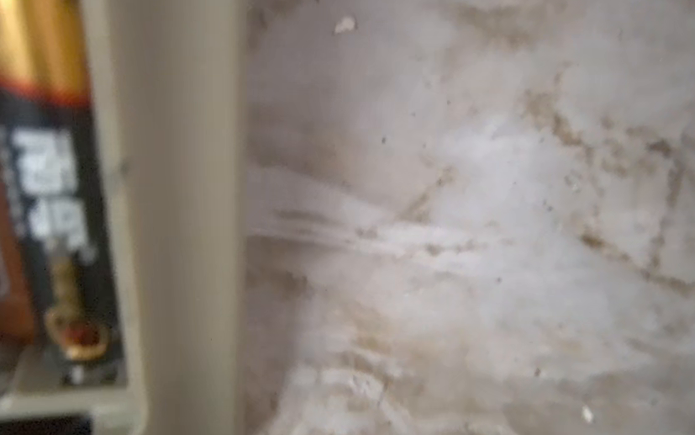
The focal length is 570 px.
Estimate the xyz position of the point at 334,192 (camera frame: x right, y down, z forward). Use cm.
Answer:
(-0.2, -0.4, 10.1)

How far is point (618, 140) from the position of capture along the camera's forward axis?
0.10 meters

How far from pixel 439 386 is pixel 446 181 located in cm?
3.3

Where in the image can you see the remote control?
(190, 129)

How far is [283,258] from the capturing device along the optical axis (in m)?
0.10

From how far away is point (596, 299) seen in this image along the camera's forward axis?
3.73 inches

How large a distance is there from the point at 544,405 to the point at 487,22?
2.50 inches

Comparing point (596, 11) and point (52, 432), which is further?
point (596, 11)

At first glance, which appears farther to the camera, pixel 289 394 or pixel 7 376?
pixel 289 394

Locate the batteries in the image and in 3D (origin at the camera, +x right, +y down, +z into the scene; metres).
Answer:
(43, 154), at (-0.029, -0.005, 0.057)

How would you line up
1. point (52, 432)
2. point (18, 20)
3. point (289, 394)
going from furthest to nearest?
point (289, 394), point (52, 432), point (18, 20)

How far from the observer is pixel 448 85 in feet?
0.33

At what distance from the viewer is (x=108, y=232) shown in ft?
0.20

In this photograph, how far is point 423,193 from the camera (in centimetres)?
10.0

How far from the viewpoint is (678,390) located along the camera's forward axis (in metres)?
0.09

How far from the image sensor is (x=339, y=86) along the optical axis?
103 millimetres

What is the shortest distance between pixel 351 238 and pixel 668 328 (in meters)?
0.06

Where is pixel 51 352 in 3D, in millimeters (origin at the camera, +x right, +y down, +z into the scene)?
(-35, 16, 70)

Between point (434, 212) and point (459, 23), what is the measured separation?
0.03 m
